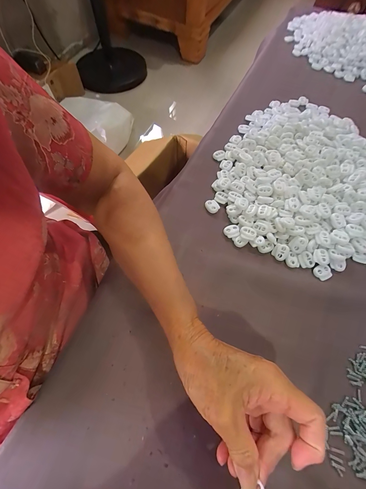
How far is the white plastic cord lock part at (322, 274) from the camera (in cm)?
29.5
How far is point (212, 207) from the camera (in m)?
0.339
